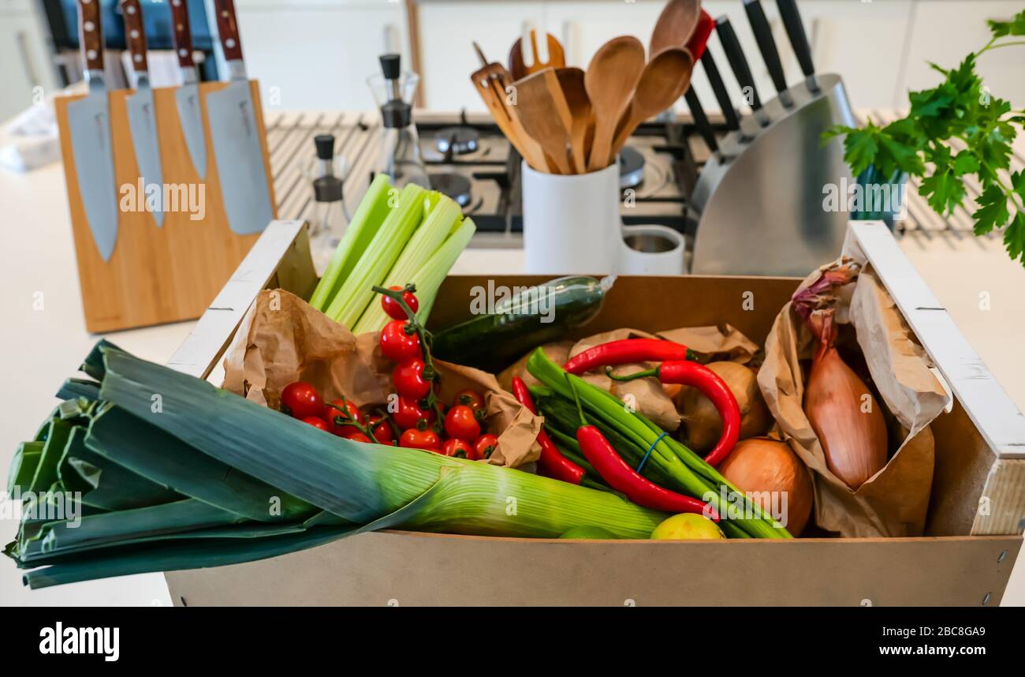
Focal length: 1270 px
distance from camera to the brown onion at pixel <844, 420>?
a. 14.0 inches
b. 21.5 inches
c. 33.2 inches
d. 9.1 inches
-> c
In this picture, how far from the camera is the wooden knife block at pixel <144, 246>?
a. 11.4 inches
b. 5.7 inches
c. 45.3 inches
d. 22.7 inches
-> c
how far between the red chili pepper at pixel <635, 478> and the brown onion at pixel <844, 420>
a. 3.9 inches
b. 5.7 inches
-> b
